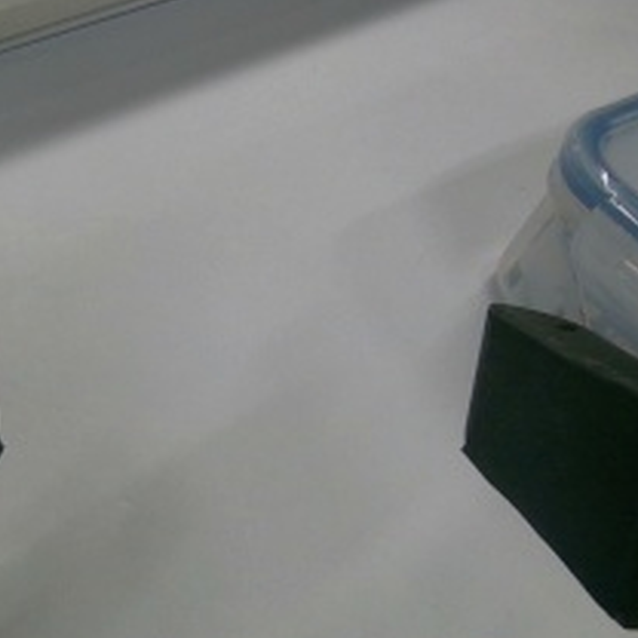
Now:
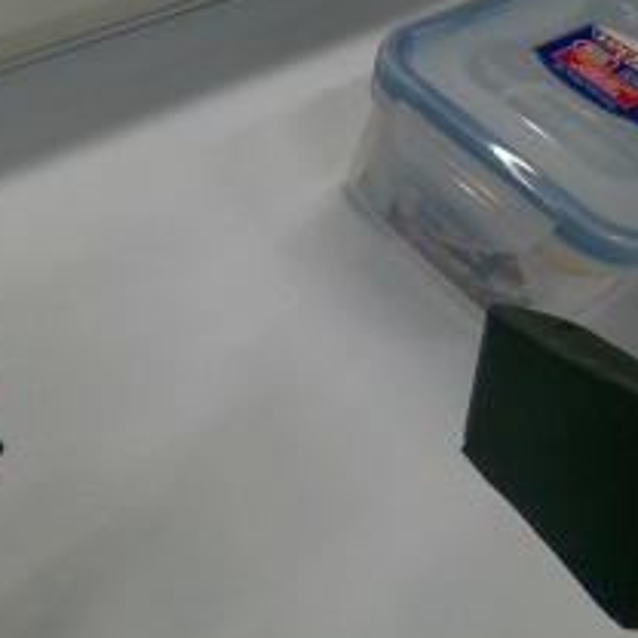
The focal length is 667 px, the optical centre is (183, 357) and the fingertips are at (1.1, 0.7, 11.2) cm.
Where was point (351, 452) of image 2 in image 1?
[372, 456]
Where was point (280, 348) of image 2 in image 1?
[304, 347]
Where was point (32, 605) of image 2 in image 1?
[39, 603]
